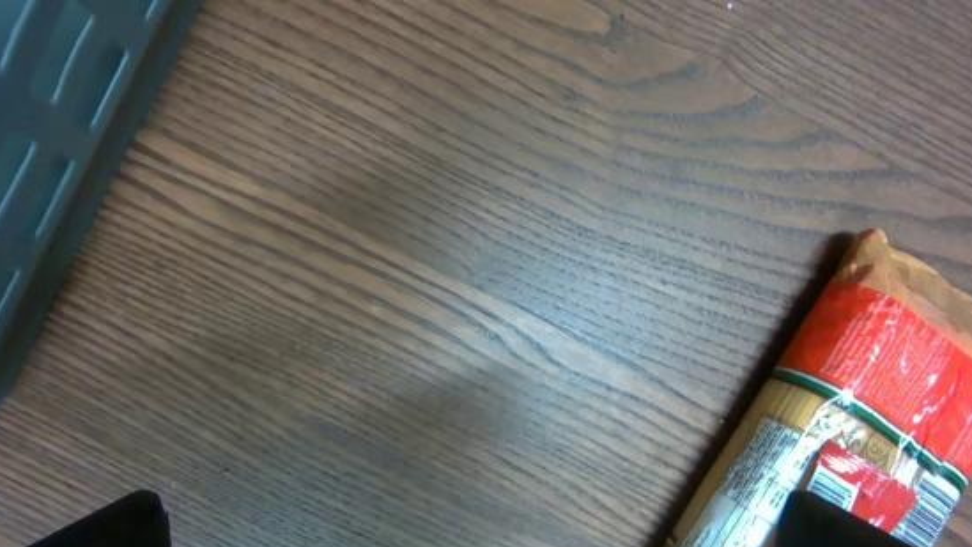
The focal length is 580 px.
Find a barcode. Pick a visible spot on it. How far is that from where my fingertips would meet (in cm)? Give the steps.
Where the fingertips would meet: at (456, 523), depth: about 9.5 cm
Barcode: at (840, 487), depth: about 19.6 cm
Ahead = object depth - fingertip depth = 19.6 - 9.5 = 10.1 cm
Right of the fingertips: about 13.1 cm
Down from the fingertips: about 2.4 cm
Total distance = sqrt(ahead^2 + right^2 + down^2) = sqrt(10.1^2 + 13.1^2 + 2.4^2) = 16.7 cm
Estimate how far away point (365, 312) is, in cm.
22.1
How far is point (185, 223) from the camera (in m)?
0.216
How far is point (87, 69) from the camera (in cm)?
15.2
